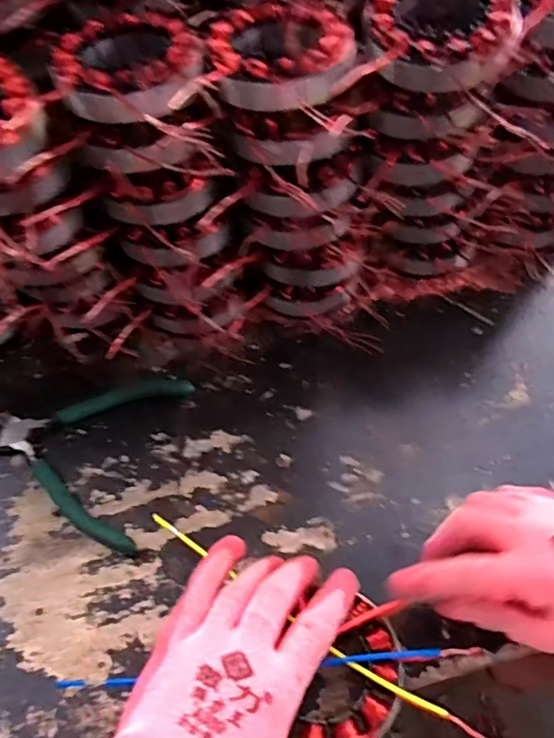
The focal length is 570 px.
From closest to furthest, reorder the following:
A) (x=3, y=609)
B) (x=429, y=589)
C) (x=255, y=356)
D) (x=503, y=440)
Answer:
(x=429, y=589) → (x=3, y=609) → (x=503, y=440) → (x=255, y=356)

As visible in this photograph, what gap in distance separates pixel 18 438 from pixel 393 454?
268 millimetres

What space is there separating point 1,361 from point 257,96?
0.282 meters

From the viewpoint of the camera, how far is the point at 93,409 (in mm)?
433

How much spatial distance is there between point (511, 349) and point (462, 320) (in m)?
0.045

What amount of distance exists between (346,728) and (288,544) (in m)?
0.116

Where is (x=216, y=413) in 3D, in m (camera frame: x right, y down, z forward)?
(-0.045, 0.034, 0.429)

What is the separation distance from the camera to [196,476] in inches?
15.76

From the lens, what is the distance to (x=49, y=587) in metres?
0.360

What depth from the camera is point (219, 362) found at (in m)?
0.449

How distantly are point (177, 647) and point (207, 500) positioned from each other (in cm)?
12.9

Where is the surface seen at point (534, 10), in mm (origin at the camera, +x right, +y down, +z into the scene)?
(151, -207, 349)

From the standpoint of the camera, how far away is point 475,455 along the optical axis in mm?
396

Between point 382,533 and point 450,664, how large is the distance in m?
0.087

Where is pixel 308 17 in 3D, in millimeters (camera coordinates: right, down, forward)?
(20, -214, 371)

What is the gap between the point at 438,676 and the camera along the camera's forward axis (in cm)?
31.3

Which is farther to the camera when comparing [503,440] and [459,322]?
[459,322]

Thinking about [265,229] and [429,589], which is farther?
[265,229]

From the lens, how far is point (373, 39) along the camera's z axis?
0.356m

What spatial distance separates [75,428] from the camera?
0.423 m

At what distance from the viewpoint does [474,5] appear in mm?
367

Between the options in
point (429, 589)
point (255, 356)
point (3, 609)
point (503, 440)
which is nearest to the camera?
point (429, 589)

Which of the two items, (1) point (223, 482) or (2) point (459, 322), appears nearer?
(1) point (223, 482)
